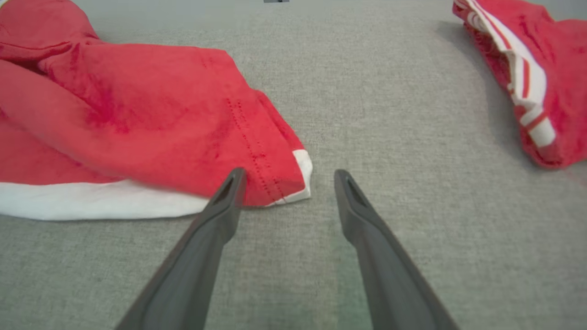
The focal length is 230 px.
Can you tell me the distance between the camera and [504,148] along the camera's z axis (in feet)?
0.416

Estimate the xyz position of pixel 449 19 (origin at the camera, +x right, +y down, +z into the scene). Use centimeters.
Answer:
(15.8, -14.4, 21.6)

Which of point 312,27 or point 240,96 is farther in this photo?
point 312,27

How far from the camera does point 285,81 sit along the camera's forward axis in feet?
0.550

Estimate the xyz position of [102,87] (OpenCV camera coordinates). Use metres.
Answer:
(-0.125, -0.050, 0.143)

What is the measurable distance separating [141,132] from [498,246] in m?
0.198

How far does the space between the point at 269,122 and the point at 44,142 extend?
0.140 meters

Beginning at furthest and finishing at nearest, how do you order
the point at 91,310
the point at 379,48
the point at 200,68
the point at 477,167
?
the point at 379,48 → the point at 200,68 → the point at 477,167 → the point at 91,310

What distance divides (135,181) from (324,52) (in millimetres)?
169

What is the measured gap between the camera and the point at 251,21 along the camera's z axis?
0.238 metres

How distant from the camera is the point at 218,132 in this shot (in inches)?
4.93

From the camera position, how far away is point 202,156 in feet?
0.395

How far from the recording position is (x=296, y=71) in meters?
0.175

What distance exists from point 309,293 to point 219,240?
48 millimetres

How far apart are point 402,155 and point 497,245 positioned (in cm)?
6.0

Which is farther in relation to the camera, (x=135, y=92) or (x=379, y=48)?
(x=379, y=48)

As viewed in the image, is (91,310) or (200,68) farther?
(200,68)

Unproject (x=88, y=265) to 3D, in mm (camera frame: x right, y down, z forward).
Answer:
(-101, 51, 107)

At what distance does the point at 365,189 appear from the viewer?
0.118 m

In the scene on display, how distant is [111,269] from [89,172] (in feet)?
0.202

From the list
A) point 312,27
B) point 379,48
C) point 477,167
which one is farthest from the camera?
point 312,27

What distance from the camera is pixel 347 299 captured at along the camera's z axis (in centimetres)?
9.4

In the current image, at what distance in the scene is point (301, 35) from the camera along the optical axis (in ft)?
0.683
